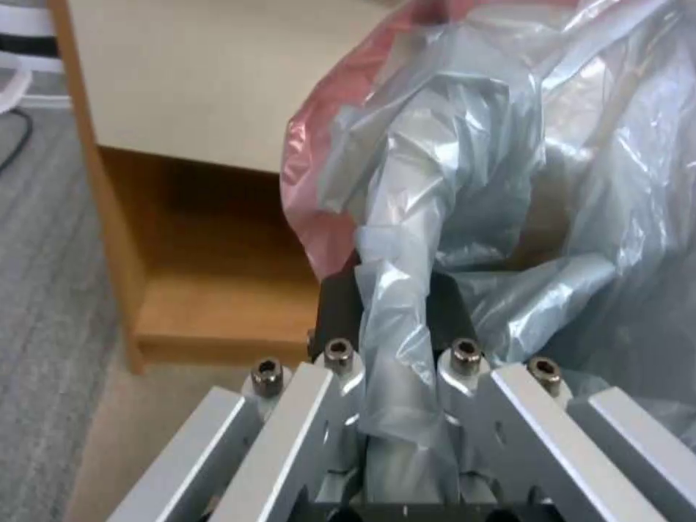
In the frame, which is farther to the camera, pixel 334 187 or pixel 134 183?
pixel 134 183

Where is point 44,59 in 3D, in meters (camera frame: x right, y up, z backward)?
(-0.683, 0.341, -0.799)

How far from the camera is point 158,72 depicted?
0.922 feet

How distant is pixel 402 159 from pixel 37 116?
0.904m

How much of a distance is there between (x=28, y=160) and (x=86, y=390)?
1.333 ft

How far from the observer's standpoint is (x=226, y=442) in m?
0.078

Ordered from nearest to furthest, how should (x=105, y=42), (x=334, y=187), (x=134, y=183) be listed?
1. (x=334, y=187)
2. (x=105, y=42)
3. (x=134, y=183)

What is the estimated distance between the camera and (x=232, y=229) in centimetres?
58.5

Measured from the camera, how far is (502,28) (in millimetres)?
122

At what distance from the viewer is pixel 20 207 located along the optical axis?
589 millimetres

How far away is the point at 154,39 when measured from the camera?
10.55 inches

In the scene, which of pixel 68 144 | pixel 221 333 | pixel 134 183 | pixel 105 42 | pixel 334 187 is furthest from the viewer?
pixel 68 144

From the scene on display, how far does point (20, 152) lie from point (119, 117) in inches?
21.62

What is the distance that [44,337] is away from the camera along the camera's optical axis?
1.587 ft

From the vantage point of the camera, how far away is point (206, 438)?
0.074m

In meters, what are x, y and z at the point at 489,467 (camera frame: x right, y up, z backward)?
(0.034, -0.037, -0.086)

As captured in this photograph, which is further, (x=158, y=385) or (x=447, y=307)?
(x=158, y=385)

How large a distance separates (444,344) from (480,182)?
0.046 metres

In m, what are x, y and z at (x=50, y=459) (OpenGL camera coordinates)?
(-0.344, -0.172, -0.410)

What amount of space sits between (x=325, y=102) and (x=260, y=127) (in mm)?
194

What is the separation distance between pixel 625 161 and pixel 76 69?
352 millimetres

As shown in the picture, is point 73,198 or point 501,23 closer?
point 501,23

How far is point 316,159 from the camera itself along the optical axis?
0.470 feet
